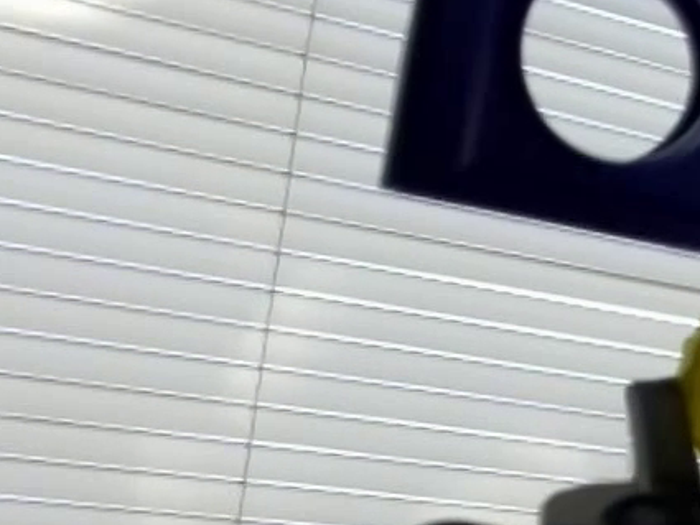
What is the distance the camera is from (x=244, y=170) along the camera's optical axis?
67.3 cm

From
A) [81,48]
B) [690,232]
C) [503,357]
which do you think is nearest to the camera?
[690,232]

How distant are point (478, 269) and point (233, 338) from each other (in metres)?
0.14

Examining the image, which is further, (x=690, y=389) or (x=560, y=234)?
(x=560, y=234)

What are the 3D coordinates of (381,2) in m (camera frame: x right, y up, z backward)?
(0.019, 0.143, -0.679)

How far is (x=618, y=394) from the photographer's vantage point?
2.343 feet

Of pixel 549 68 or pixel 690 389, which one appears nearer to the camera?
pixel 690 389

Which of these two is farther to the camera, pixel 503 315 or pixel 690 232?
pixel 503 315

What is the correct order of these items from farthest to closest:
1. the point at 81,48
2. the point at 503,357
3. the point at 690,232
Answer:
the point at 503,357, the point at 81,48, the point at 690,232

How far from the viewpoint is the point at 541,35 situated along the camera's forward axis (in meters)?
0.69

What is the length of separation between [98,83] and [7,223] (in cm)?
8.4

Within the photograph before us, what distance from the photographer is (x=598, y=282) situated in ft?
2.32

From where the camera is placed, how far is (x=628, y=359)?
71.4cm

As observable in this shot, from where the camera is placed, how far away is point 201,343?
0.68 metres

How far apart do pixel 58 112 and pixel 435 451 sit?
0.890ft

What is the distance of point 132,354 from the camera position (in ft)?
2.20

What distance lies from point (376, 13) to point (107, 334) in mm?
224

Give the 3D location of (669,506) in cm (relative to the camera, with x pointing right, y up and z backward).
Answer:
(3.3, -2.6, -12.3)

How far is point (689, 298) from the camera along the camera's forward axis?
71.8cm

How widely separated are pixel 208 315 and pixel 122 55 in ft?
0.47

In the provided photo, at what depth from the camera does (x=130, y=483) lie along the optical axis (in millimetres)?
672

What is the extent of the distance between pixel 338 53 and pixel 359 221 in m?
0.09

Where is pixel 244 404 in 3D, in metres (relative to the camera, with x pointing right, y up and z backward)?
(-0.055, -0.078, -0.680)
